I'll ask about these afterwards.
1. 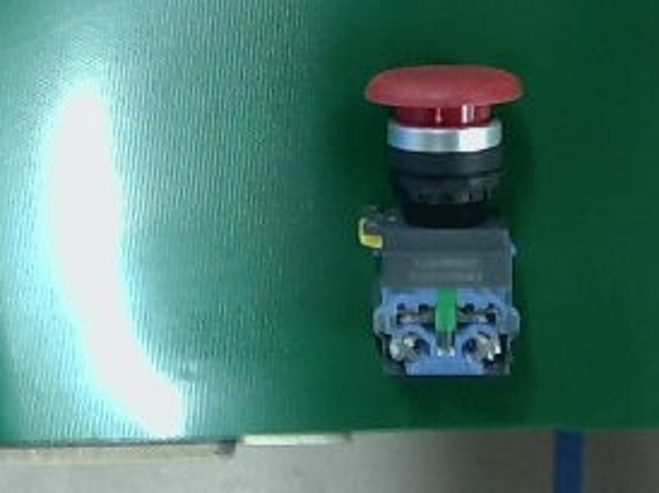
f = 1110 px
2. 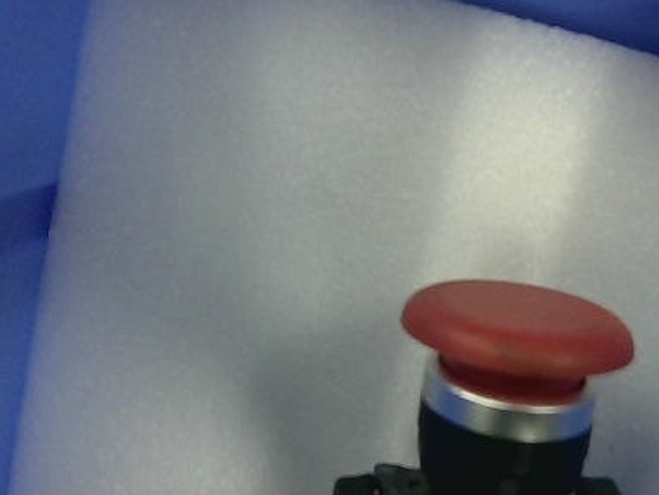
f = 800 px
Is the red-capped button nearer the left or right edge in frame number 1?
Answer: right
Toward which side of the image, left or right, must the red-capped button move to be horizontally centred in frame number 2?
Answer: left
